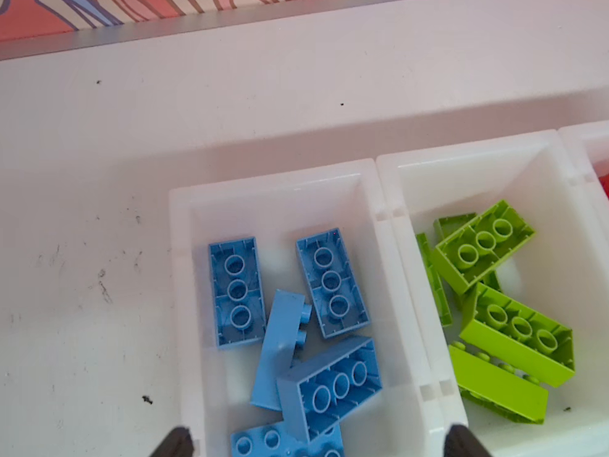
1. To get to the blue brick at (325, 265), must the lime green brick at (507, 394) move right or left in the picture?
left
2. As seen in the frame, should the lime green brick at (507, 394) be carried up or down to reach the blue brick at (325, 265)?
up
